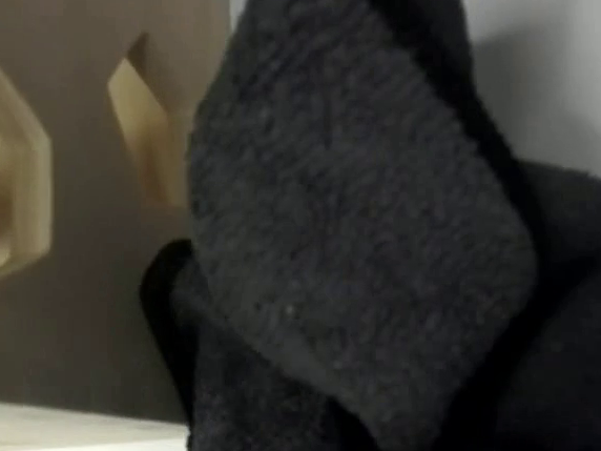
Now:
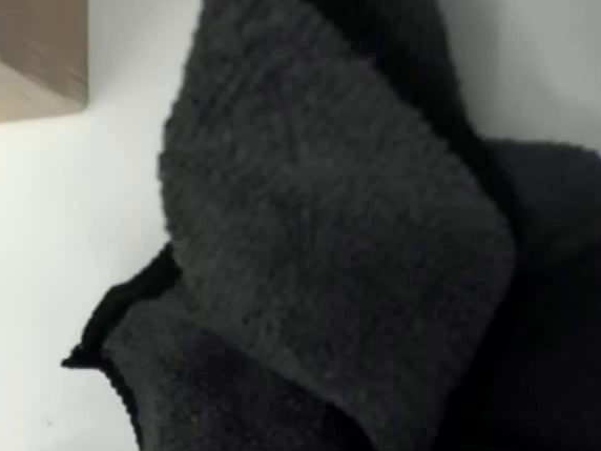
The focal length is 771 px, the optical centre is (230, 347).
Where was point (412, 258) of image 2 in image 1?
moved
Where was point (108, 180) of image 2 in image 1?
out of view
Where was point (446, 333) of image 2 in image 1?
moved
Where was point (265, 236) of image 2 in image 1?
moved
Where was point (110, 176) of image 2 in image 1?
out of view
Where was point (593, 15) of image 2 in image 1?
out of view
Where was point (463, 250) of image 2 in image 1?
moved
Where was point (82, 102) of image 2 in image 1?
hidden
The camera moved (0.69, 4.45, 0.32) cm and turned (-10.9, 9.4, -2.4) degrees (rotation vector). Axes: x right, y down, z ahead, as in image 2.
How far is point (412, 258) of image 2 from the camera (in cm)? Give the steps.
Same point in image 1: it moved, so can't triangulate
Estimated depth ≈ 13.2 cm
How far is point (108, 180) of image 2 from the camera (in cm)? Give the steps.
Same point in image 1: out of view, so can't triangulate
Estimated depth ≈ 19.8 cm
